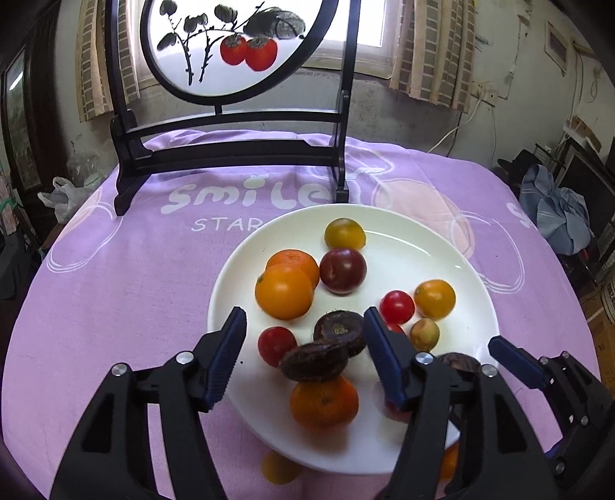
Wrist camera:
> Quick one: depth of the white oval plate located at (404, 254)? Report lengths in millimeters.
Close to 243 millimeters.
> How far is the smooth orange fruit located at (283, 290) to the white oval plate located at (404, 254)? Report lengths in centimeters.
That's roughly 14.8 centimeters.
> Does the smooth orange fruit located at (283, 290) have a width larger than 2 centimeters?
Yes
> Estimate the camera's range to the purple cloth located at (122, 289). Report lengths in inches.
I'd estimate 7.7 inches.
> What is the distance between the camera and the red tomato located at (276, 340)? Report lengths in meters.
Estimated at 0.156 meters.
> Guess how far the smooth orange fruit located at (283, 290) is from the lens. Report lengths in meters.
Estimated at 0.169 meters.
